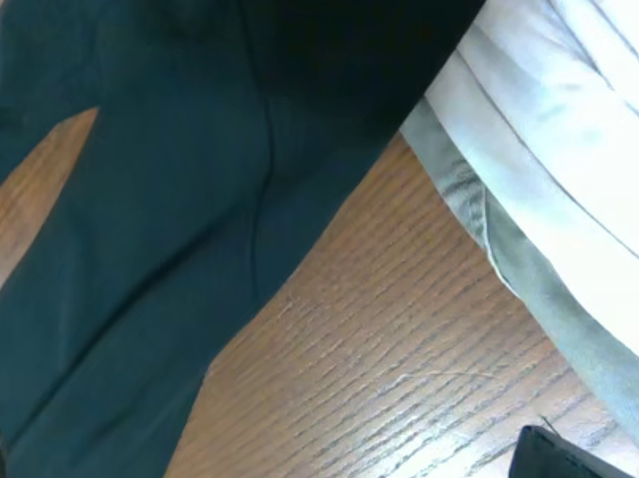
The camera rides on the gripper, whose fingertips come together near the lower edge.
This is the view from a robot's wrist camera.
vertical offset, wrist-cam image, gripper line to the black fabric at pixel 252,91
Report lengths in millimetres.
53 mm up
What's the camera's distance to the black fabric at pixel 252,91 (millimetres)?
~211 mm
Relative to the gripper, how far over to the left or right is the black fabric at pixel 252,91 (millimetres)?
3 mm left
